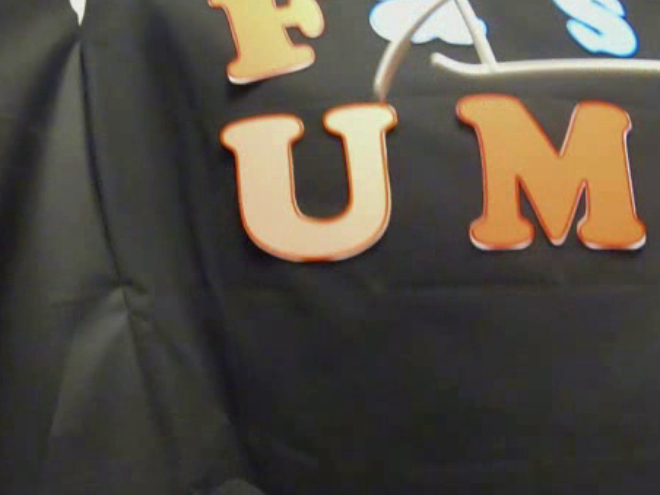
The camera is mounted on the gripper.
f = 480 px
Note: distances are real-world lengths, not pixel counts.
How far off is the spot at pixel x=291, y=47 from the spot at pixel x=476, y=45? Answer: They're about 0.37 m apart.
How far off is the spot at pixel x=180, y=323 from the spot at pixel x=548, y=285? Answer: They're about 0.69 m apart.
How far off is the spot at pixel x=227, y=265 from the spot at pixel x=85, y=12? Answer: They're about 0.85 m apart.
